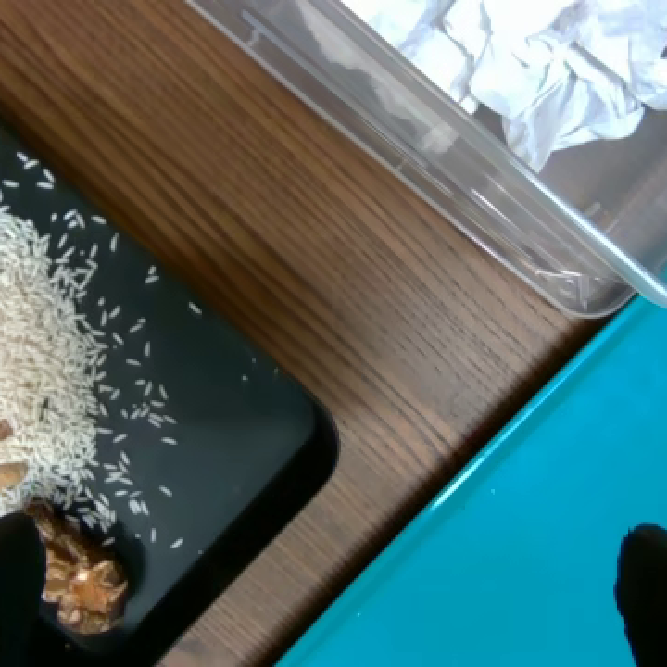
Along the gripper's pointing direction, would the black tray at (225, 430) lie beyond a 7 centimetres advance? Write 1 for yes and 0 for no.
Answer:
1
Sideways, where's the black tray at (225, 430) compared to the fingertips?
Answer:
5.1 centimetres to the left
